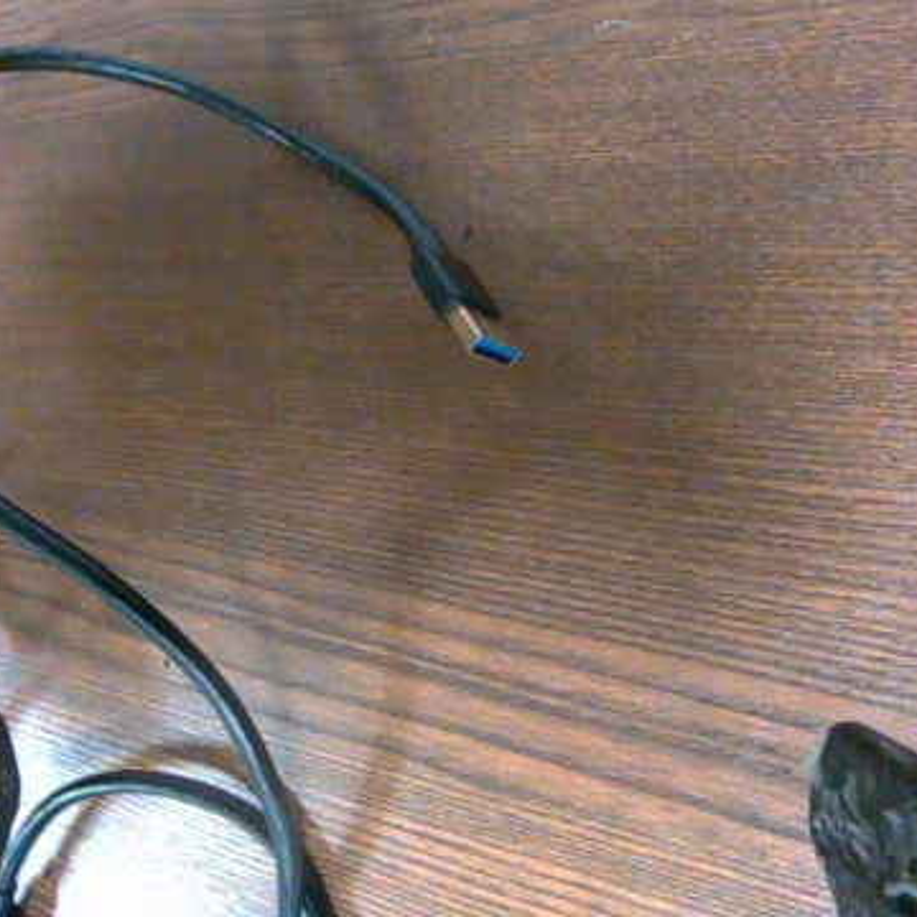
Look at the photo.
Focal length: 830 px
Operator: L/R offset to the small plug at 447,281 from the tips? (in inches)
Robot: right: 0.2
Operator: Is it an upward or downward move in the gripper's image to point at the small plug at 447,281?
Robot: up
